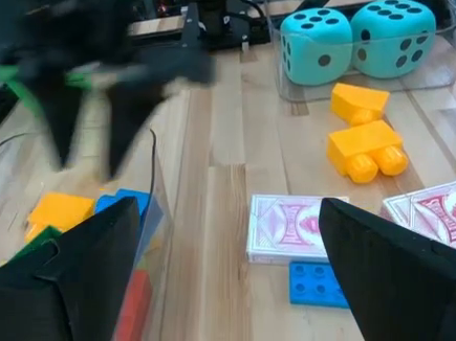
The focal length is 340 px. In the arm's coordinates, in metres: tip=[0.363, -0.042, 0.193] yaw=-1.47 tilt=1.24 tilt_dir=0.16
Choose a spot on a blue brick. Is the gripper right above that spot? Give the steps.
Blue brick: pixel (316, 290)
Spot straight below the gripper: below the image
Error right in the image ~ 0.049 m
Error up in the image ~ 0.068 m
Image right, in the arm's axes = (cos(yaw), sin(yaw)) = (cos(-1.47), sin(-1.47)) = (0.101, -0.995)
Image up, in the arm's axes = (-sin(yaw), cos(yaw)) = (0.995, 0.101)
Move = error right * image right + error up * image up = 0.049 * (0.101, -0.995) + 0.068 * (0.995, 0.101) = (0.073, -0.042) m
New position = tip + move = (0.363, -0.042) + (0.073, -0.042) = (0.436, -0.084) m
Length of the move = sqrt(0.073**2 + (-0.042)**2) = 0.084 m
Lined up (within 0.02 m)? 0.084 >= 0.02, so no
